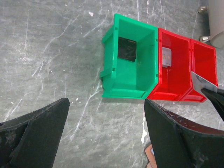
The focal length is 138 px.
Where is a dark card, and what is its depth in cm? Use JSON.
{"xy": [126, 49], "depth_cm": 38.0}
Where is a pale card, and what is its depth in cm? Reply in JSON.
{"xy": [201, 80], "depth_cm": 26.7}
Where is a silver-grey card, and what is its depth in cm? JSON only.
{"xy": [167, 57], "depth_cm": 42.3}
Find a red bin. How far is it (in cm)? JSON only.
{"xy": [171, 80], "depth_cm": 42.7}
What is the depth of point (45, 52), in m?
0.301
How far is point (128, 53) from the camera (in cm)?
38.2
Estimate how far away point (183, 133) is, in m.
0.068
